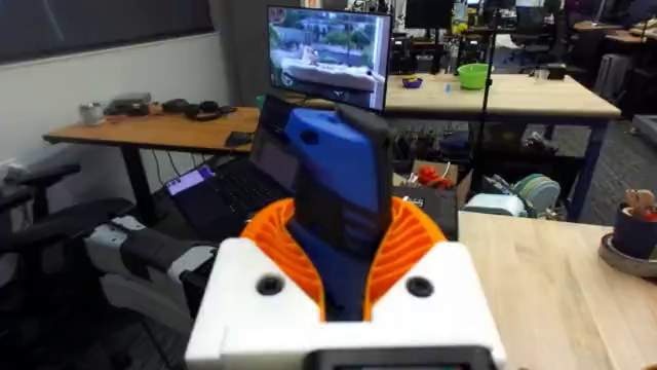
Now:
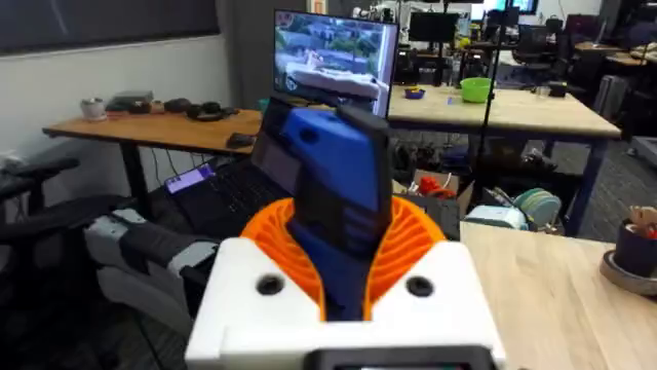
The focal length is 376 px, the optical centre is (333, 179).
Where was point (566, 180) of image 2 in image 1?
[567, 163]
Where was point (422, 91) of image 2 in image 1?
[419, 80]
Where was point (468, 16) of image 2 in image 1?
[464, 1]
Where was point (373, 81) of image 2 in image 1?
[368, 73]
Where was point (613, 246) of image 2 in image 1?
[611, 229]
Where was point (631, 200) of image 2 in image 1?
[633, 180]
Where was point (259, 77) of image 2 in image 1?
[255, 73]
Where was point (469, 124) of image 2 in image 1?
[468, 111]
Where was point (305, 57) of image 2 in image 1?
[299, 52]
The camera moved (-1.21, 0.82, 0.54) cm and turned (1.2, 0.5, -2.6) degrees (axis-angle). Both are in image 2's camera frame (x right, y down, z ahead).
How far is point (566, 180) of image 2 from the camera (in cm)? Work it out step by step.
In image 1: (567, 163)
Lens distortion: small
With the camera's turn undone = (567, 163) rotated by (-1.2, -0.5, 2.6) degrees = (563, 181)
Shift in x = 563 - 566 = -3 px, too small to triangulate
Depth ≈ 196.6 cm
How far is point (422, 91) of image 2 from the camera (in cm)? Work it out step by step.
In image 1: (419, 80)
Lens distortion: small
With the camera's turn undone = (419, 80) rotated by (-1.2, -0.5, 2.6) degrees = (419, 92)
Shift in x = 419 - 422 = -3 px, too small to triangulate
Depth ≈ 256.8 cm
